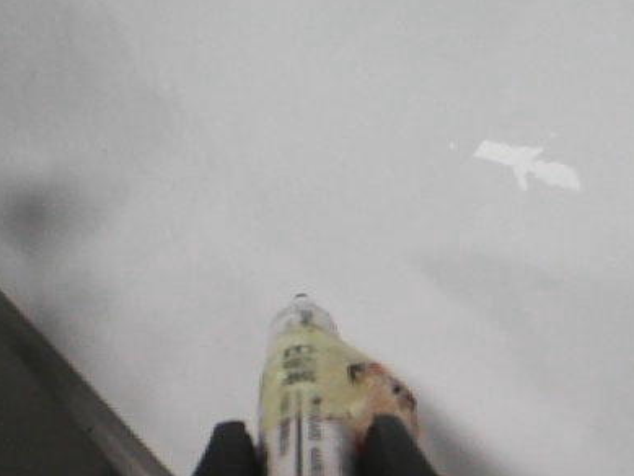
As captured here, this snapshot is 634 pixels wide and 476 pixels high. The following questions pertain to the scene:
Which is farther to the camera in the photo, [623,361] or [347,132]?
[347,132]

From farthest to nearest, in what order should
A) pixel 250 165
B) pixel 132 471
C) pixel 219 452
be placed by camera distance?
pixel 132 471
pixel 250 165
pixel 219 452

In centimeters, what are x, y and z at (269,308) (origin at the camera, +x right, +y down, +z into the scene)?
(-1.8, 2.6, 29.6)

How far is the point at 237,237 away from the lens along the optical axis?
0.311m

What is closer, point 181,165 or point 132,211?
point 181,165

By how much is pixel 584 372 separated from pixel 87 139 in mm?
283

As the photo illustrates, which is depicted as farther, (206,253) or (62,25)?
(62,25)

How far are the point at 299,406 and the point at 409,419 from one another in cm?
5.3

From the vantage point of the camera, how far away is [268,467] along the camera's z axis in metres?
0.102

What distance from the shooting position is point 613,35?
0.199m

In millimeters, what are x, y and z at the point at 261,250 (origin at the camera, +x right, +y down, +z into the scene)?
(-21, 5, 300)

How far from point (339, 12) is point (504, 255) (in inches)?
4.06

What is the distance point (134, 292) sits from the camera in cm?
36.8

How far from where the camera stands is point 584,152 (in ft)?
0.672

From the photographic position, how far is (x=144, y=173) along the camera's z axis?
36.2 cm

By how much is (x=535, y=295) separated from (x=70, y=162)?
27.9 centimetres

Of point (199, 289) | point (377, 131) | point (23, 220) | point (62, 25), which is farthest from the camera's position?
point (23, 220)

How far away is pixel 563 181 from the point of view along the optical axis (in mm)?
209

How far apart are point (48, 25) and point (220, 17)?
0.159m

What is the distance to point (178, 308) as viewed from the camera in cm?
34.1

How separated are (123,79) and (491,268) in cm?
22.2

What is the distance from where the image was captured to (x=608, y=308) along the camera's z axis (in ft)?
0.655

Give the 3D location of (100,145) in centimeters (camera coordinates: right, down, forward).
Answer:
(-10.6, -4.5, 39.2)
